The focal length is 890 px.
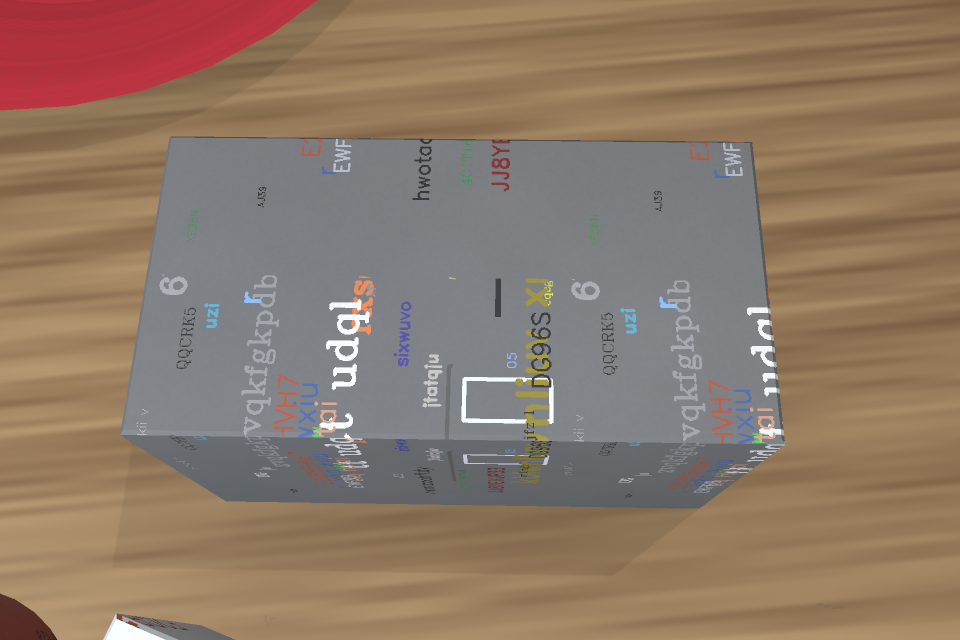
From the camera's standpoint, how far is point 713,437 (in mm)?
162

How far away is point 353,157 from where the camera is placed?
0.184 meters

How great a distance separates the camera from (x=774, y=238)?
25.7 cm

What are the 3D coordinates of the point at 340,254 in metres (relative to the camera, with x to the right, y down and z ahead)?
(-0.028, -0.013, 0.176)

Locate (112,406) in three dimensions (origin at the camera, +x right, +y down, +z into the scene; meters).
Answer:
(-0.099, 0.023, 0.240)

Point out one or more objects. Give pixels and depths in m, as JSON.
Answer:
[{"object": "box", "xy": [457, 322], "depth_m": 0.170}]

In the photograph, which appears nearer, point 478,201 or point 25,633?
point 478,201

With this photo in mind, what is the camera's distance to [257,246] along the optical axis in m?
0.177

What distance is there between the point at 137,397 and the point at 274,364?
2.6 centimetres

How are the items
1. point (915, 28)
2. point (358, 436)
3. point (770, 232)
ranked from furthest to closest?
point (915, 28) → point (770, 232) → point (358, 436)

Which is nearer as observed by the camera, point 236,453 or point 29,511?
point 236,453

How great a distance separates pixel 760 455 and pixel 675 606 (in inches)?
2.65

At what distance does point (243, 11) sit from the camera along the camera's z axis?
270mm

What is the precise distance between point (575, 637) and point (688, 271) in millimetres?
99

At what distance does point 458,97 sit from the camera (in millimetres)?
275

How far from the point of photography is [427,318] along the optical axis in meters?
0.171

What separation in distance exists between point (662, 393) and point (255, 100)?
6.76 inches

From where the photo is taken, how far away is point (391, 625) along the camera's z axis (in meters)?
0.220
